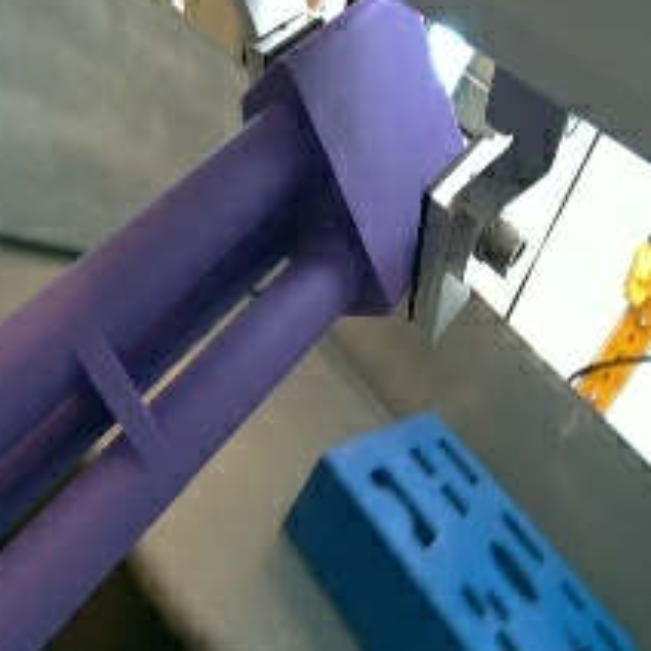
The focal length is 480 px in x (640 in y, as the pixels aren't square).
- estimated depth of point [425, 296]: 12.2 cm
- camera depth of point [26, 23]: 35.0 cm
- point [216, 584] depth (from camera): 24.7 cm
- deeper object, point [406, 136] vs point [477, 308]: point [477, 308]
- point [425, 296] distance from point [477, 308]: 44.0 cm
